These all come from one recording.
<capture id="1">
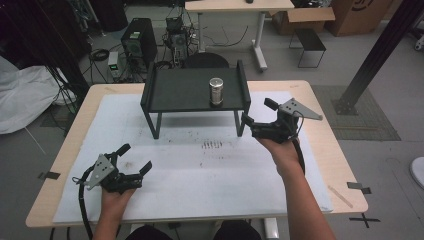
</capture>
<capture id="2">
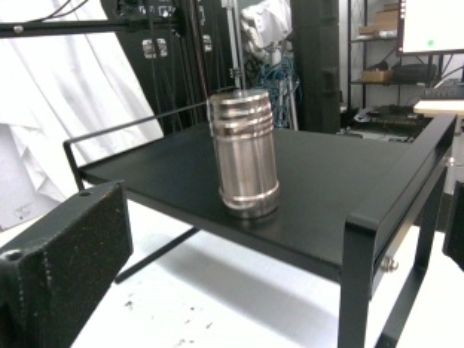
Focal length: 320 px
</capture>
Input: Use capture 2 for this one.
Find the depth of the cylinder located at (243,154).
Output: 20.1cm
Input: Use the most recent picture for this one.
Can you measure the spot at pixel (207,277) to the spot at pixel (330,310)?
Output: 14.9cm
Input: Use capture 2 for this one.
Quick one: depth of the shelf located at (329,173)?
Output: 26.8cm
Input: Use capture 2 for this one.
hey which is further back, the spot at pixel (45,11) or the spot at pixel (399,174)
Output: the spot at pixel (45,11)
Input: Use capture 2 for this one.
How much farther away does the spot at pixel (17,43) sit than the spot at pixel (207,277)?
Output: 119.2cm
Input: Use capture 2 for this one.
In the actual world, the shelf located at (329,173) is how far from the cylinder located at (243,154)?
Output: 10.1cm
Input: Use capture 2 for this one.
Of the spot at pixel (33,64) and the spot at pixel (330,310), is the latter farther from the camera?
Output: nope
